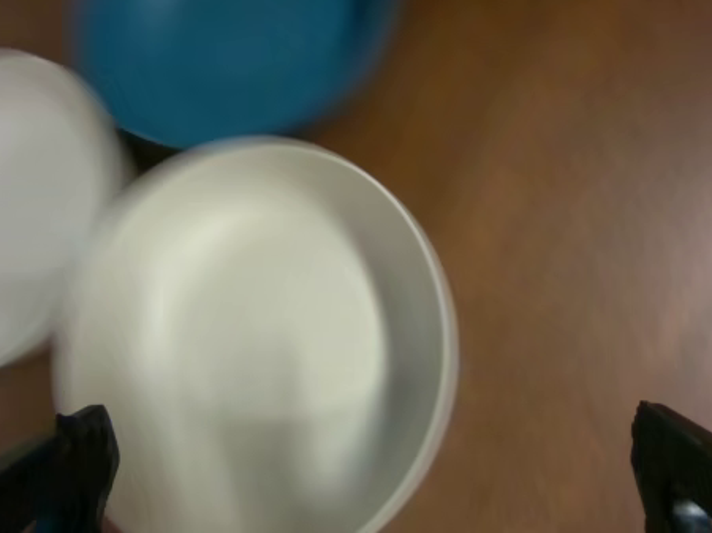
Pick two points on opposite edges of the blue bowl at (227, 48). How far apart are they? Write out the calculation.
Real size ≈ 18.0 cm
Edge pixels: (75, 56), (378, 56)
Size in pixels = 378 − 75 = 303 px
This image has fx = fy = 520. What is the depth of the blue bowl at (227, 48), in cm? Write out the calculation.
Distance from the camera = focal length × real size ÷ size in pixels = 520 × 18.0 ÷ 303 = 30.9 cm
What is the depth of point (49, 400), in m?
0.312
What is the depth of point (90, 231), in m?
0.328
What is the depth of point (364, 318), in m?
0.271
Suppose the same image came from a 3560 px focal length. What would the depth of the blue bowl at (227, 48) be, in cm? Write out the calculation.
Distance from the camera = focal length × real size ÷ size in pixels = 3560 × 18.0 ÷ 303 = 211.5 cm
